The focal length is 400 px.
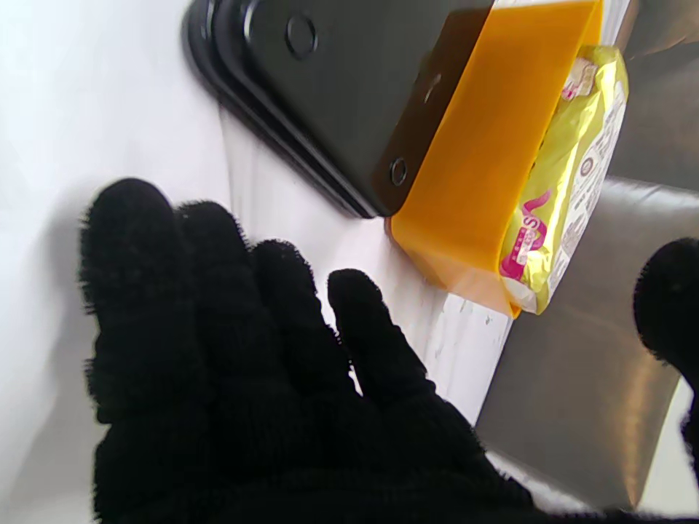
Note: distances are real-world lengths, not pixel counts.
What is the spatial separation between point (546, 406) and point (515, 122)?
0.40 metres

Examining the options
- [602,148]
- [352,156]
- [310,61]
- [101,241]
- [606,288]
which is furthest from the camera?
[606,288]

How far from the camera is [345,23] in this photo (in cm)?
12.9

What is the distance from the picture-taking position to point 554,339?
490 millimetres

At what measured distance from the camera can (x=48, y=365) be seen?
4.11 inches

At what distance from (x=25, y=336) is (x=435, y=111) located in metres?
0.19

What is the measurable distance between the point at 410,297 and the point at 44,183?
0.673 feet

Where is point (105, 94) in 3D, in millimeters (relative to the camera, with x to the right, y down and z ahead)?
(-60, -41, 99)

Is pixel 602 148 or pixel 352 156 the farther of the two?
pixel 602 148

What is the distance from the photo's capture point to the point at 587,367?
46.1 centimetres

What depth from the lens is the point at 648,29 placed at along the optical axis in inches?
23.52

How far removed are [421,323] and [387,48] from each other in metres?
0.19

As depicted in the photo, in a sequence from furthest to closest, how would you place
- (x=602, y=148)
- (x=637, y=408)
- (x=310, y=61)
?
1. (x=637, y=408)
2. (x=602, y=148)
3. (x=310, y=61)

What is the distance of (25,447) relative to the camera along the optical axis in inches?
4.13

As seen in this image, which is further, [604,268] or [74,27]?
[604,268]

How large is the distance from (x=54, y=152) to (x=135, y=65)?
30 mm

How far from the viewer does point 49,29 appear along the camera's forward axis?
0.09 metres

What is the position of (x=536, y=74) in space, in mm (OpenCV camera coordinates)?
(95, -95, 200)

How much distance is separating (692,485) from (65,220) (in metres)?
0.55

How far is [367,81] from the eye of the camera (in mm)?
147

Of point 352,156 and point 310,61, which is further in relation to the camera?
point 352,156

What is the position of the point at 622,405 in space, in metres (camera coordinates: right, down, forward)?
(0.303, 0.159, 0.432)

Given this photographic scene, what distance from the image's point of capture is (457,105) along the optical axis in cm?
21.5
